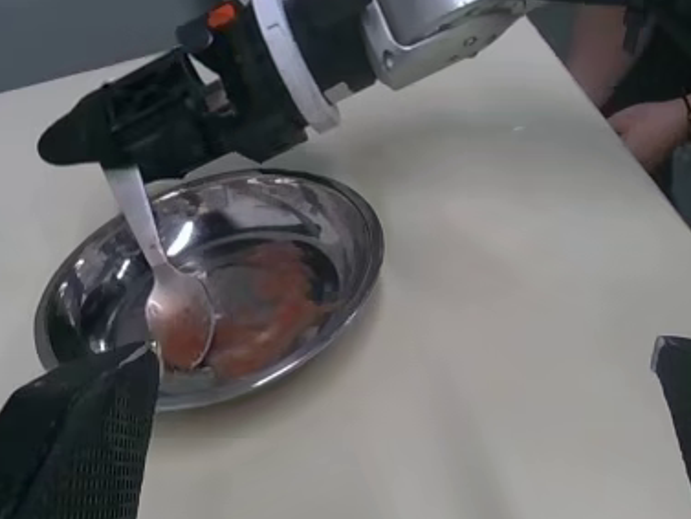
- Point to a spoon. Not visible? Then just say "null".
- (171,277)
